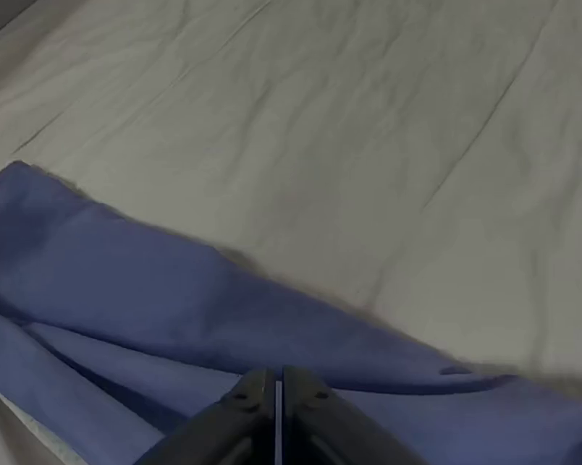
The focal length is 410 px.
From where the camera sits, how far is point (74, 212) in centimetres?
28.6

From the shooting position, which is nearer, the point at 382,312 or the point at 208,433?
the point at 208,433

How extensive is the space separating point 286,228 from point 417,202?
8.5 cm

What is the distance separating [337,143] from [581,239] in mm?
178

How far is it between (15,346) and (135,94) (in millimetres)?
249

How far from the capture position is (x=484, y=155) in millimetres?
261

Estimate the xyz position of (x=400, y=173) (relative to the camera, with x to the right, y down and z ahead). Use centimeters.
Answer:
(7.3, -3.8, 26.4)

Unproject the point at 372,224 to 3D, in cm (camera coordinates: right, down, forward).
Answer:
(5.0, -0.5, 25.0)

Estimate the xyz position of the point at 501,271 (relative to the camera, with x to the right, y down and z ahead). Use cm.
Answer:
(12.2, 2.4, 21.9)

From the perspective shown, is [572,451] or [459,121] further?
[459,121]

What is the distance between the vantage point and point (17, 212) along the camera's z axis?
29.2 centimetres

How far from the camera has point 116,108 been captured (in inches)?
13.95

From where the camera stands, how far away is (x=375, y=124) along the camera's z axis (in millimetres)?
290

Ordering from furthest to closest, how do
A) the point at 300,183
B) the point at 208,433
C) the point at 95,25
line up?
the point at 95,25 → the point at 300,183 → the point at 208,433

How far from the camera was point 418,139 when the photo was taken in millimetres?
276

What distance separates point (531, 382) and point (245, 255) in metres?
0.180

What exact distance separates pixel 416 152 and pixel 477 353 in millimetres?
139

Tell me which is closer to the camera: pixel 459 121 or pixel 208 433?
pixel 208 433

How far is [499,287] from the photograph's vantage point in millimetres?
215

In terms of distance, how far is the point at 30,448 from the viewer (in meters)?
0.208

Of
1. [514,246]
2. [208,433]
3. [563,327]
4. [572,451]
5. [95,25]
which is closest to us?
[208,433]

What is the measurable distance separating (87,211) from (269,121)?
0.508ft

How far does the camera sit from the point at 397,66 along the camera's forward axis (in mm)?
318
